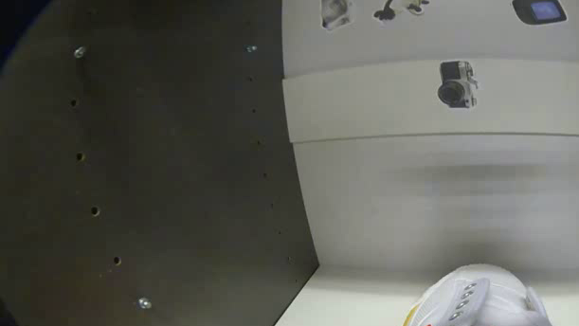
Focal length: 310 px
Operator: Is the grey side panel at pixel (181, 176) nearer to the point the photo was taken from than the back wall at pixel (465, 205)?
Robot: yep
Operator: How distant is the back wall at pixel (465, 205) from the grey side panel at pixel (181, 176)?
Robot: approx 23.1 centimetres
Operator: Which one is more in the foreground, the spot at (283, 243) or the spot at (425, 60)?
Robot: The spot at (425, 60) is in front.
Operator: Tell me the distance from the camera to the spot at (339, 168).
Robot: Maybe 29.1 centimetres.
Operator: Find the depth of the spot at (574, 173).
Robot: Close to 17.8 centimetres.
